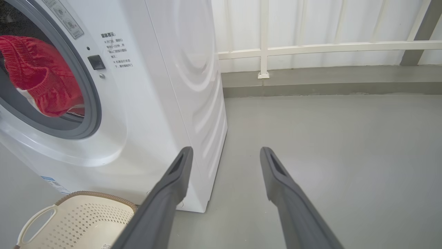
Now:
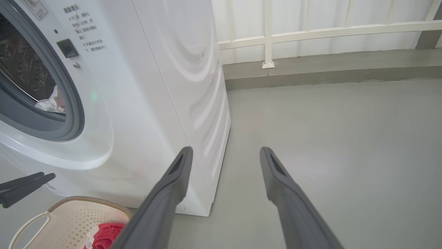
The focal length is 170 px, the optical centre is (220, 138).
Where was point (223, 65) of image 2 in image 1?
[222, 74]
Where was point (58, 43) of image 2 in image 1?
[88, 57]
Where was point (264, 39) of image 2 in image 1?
[260, 52]
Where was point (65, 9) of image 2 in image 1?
[102, 34]
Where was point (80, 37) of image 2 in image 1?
[112, 56]
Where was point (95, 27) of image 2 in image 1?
[125, 49]
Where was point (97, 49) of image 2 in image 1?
[125, 66]
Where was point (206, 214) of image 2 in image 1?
[203, 211]
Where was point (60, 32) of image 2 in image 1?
[92, 49]
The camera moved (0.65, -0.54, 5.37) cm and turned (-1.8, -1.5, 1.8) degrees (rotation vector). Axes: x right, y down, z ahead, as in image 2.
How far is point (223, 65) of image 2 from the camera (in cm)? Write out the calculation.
Match in image 1: (222, 74)
Lens distortion: small
Without the rotation = (222, 74) rotated by (1.8, 1.5, -1.8) degrees = (224, 68)
Parallax in y = 68 - 65 = 3 px, too small to triangulate
Depth by eye: about 121.5 cm
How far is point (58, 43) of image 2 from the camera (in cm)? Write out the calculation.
Match in image 1: (88, 57)
Lens distortion: too large to triangulate
Depth by eye: about 21.4 cm
